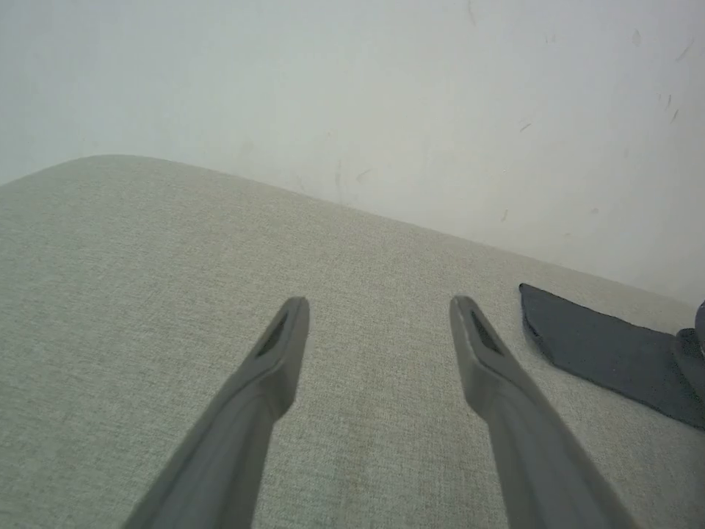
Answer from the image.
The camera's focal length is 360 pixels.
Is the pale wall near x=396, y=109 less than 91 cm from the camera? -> yes
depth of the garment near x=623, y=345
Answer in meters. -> Roughly 0.271 m from the viewpoint.
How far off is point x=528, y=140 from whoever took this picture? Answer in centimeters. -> About 47.2 cm from the camera.
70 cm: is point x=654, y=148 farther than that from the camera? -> no
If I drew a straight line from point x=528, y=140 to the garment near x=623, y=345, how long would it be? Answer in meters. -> 0.310 m or so.
